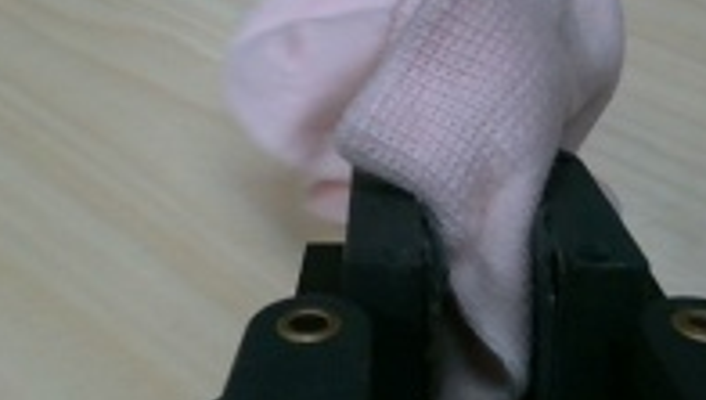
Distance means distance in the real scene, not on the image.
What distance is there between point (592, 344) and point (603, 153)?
0.461 feet

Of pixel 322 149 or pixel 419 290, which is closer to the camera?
pixel 419 290

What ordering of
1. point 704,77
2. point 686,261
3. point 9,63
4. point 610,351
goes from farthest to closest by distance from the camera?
point 9,63 → point 704,77 → point 686,261 → point 610,351

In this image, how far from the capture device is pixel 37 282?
219 millimetres

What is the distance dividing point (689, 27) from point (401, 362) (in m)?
0.181

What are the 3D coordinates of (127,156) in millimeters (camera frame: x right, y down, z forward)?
(-66, -13, 233)

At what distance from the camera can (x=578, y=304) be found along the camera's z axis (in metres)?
0.077

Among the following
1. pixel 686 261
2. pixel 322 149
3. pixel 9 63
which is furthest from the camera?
pixel 9 63

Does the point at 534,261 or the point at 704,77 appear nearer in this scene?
the point at 534,261

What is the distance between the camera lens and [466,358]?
3.66 inches

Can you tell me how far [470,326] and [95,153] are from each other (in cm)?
17.2

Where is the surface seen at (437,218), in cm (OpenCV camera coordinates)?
(1.0, 0.2, 8.9)

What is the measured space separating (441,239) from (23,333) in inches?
6.32

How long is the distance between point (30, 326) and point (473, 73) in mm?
166

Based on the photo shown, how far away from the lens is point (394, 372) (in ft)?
0.265

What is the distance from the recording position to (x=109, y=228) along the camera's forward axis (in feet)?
0.731

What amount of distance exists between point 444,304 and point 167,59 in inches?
6.99

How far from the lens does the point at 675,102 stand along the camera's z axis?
21.1cm

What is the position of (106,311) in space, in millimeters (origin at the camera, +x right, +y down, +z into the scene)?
(-65, 29, 212)

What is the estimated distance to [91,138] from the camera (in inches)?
9.34

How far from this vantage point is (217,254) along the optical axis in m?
0.214

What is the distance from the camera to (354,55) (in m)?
0.157
